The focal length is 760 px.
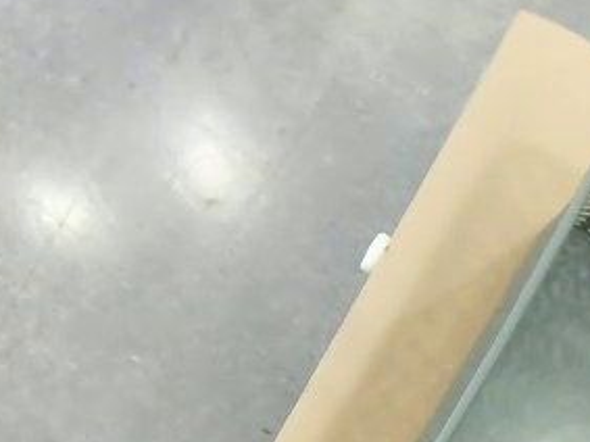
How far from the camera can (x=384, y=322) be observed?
44.1 cm

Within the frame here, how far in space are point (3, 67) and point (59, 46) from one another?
12.5 cm

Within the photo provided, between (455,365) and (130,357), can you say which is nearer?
(455,365)

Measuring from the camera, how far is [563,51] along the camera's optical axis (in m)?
0.461

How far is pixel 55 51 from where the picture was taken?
1423mm

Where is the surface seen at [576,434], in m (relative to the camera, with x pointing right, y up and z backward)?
(0.169, -0.125, -0.418)

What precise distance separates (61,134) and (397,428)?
1.124m

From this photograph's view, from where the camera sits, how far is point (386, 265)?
0.447 m

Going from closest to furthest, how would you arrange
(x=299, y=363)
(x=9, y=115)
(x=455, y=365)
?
(x=455, y=365)
(x=299, y=363)
(x=9, y=115)

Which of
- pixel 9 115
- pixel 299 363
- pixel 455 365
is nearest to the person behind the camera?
pixel 455 365

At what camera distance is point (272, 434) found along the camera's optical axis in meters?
1.264

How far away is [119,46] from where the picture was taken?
4.632 ft

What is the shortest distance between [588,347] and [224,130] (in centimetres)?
101.5

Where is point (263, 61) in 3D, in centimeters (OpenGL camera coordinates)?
(-5.8, 29.6, -138.1)

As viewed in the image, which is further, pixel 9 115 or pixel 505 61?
pixel 9 115

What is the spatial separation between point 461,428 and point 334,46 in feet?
3.440

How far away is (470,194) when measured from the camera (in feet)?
1.476

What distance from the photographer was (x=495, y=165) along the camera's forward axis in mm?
452

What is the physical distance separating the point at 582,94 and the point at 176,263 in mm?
972

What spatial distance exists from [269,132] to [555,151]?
936 mm

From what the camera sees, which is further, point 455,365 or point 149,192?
point 149,192

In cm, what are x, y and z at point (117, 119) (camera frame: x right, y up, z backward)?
(-33.0, 19.4, -138.7)

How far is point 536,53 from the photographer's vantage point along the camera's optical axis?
46.2 cm
